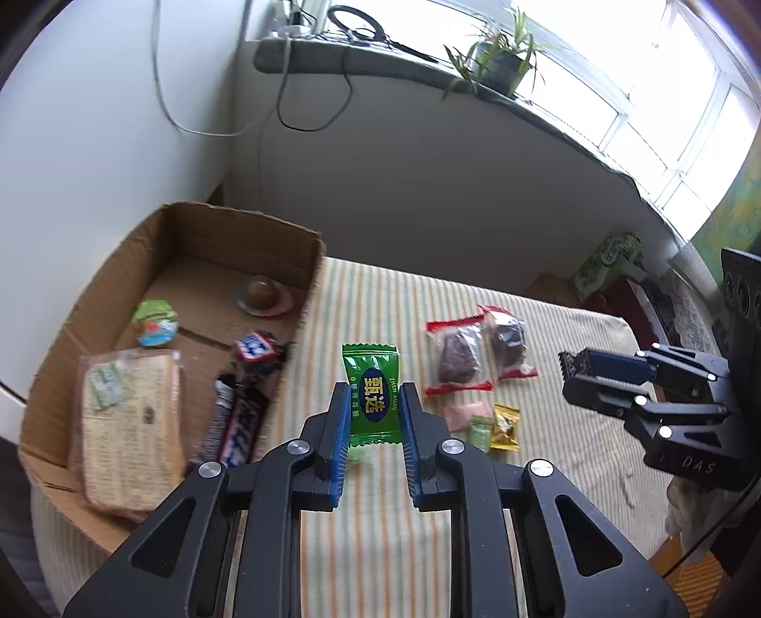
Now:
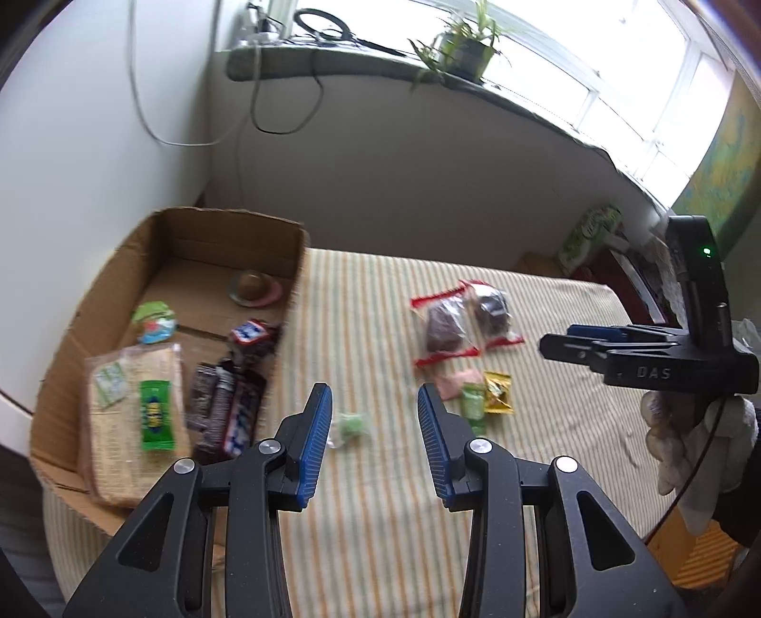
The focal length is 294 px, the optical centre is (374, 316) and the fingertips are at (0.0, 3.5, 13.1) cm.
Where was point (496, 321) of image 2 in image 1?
[512, 353]
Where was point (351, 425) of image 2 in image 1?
[352, 454]
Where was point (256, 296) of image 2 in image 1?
[265, 305]
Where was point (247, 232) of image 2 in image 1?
[260, 236]
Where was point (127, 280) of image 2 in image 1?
[130, 275]
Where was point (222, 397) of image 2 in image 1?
[220, 414]
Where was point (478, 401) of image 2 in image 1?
[485, 436]
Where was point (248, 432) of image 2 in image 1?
[244, 454]
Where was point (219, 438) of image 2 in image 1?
[214, 458]
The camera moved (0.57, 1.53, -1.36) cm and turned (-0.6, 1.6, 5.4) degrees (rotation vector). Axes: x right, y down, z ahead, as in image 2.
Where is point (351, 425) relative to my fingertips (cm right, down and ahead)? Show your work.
In image 1: (352, 454)
Lens distortion: too large to triangulate
Depth by eye ≈ 20.0 cm
Right of the camera ≈ -1.7 cm
Down from the camera ≈ 7.8 cm
From the fingertips = (right, down, depth) − fingertips = (-1.7, 7.8, 20.0) − (0.0, 3.5, 13.1) = (-1.7, 4.3, 6.9) cm
Between the fingers? no
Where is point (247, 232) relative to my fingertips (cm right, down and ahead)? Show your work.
In image 1: (260, 236)
Lens distortion: too large to triangulate
Depth by eye ≈ 23.9 cm
Right of the camera ≈ -11.5 cm
Down from the camera ≈ -7.6 cm
From the fingertips = (right, down, depth) − fingertips = (-11.5, -7.6, 23.9) − (0.0, 3.5, 13.1) = (-11.5, -11.1, 10.8) cm
Between the fingers? no
